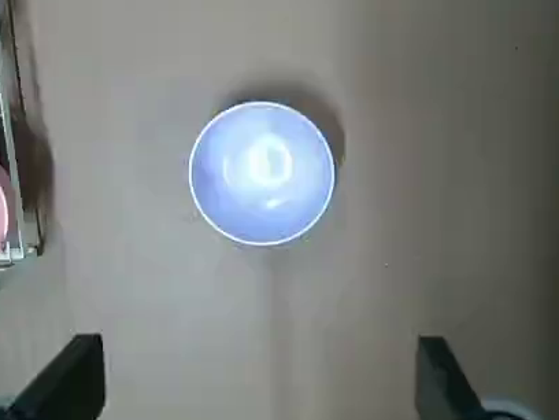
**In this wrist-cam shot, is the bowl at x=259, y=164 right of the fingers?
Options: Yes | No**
No

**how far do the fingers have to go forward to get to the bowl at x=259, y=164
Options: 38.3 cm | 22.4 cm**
38.3 cm

